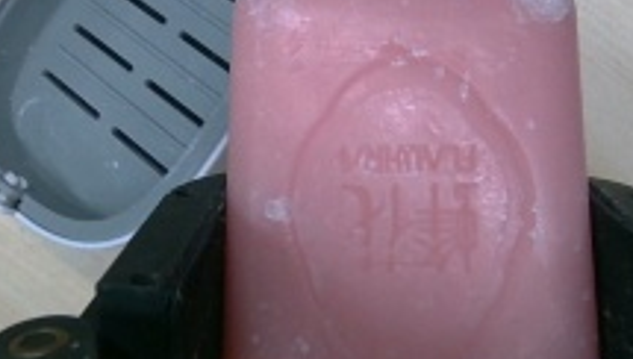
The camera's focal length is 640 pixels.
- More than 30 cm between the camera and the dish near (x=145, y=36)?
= no
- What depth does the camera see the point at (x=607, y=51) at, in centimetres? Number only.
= 20.1
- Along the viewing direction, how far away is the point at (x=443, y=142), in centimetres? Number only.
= 8.6
